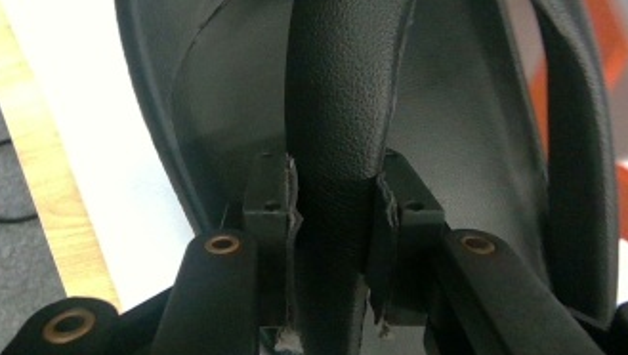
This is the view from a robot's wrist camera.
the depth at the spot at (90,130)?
27.6 centimetres.

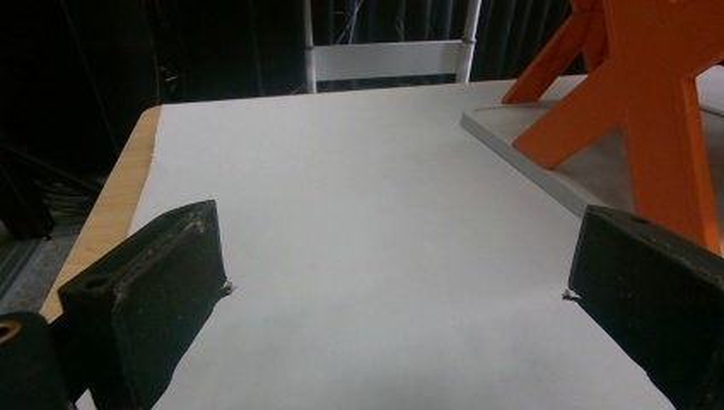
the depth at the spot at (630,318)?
7.8 centimetres.

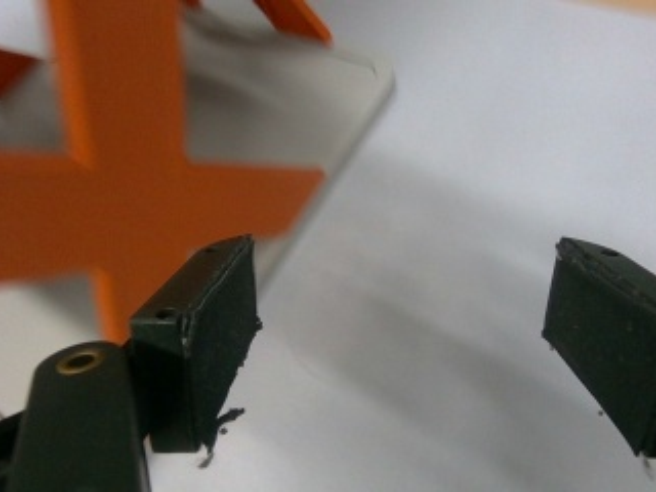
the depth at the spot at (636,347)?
7.0 centimetres.

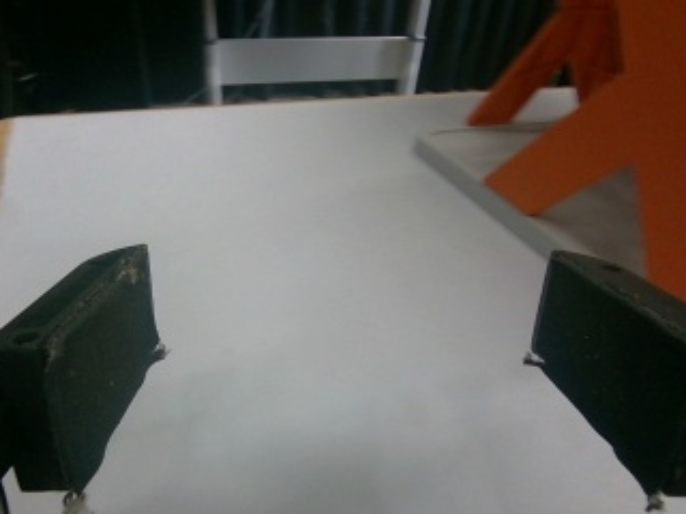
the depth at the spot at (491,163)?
29.5 centimetres.

